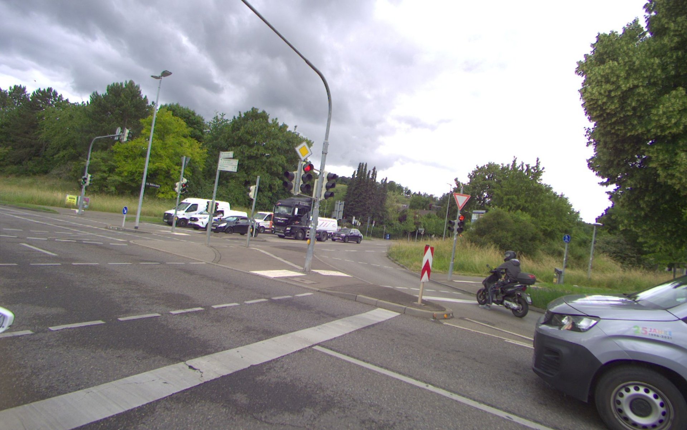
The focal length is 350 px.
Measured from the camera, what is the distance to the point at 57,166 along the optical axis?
50.7 meters

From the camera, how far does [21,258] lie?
728cm

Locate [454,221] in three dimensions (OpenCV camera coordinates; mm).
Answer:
(14331, -366, 46096)

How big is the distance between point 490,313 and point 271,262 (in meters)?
7.09

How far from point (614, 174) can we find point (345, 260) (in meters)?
11.4

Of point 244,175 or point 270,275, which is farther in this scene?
point 244,175

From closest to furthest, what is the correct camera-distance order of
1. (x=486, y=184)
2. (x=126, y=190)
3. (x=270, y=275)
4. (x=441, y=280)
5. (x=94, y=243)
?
(x=270, y=275)
(x=94, y=243)
(x=441, y=280)
(x=486, y=184)
(x=126, y=190)

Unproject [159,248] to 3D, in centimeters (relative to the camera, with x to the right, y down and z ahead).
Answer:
(-639, 78, 1212)

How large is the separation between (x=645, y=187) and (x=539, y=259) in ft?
54.4

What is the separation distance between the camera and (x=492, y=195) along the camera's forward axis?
41.3m

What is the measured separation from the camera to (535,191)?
32.7 metres

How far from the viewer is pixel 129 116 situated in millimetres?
50800

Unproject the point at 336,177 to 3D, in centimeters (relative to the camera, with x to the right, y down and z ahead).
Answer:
(-26, -144, 1112)

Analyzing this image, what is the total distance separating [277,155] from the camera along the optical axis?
2208 inches

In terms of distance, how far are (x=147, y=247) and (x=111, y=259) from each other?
3404 mm

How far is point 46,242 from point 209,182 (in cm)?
4438

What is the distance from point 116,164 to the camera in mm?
43220

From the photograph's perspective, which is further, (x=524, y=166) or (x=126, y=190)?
(x=126, y=190)

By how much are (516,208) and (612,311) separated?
32.1 metres

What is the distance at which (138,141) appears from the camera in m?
44.4

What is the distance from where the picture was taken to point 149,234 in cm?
1747

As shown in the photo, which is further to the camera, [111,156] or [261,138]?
[261,138]

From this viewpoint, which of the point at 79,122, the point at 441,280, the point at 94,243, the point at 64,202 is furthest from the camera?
the point at 79,122
